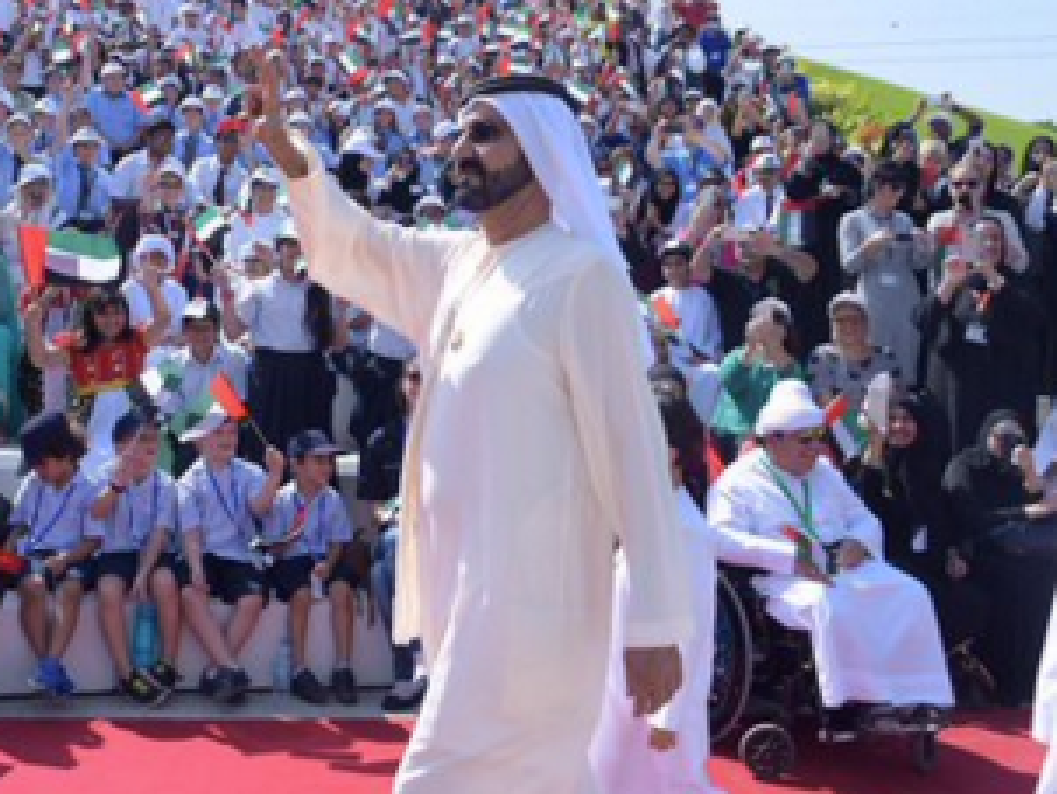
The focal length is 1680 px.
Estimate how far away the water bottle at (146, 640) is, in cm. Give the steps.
Opposite edges: (144, 601), (148, 671)
Real size: about 32.5 cm
Size in pixels = sqrt((148 - 144)^2 + (671 - 601)^2) = 70 px
Distance from the camera = focal length * real size / size in pixels = 1680 * 32.5 / 70 = 780.0 cm
